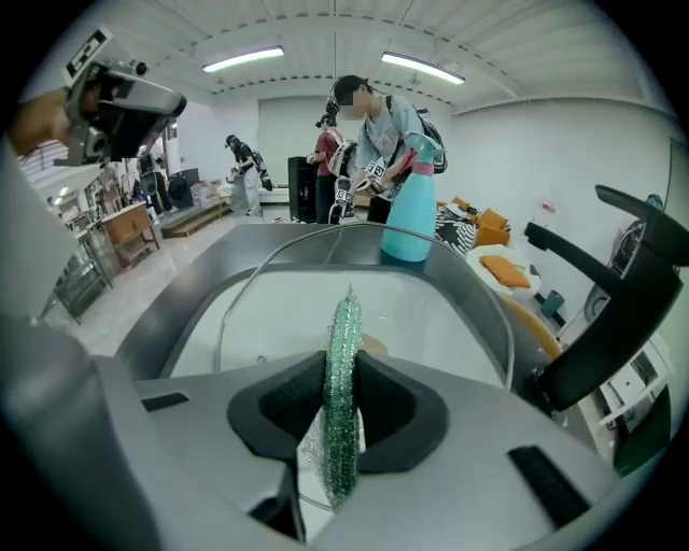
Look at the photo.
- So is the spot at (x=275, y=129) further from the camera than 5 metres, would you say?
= No.
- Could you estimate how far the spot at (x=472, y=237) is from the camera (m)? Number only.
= 1.99
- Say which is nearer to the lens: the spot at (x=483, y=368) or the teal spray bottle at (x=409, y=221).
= spot at (x=483, y=368)
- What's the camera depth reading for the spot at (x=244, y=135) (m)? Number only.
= 2.68
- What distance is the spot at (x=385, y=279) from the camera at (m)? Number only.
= 0.23
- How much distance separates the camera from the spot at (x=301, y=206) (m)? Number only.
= 2.56
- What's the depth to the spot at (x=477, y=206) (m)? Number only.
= 2.41
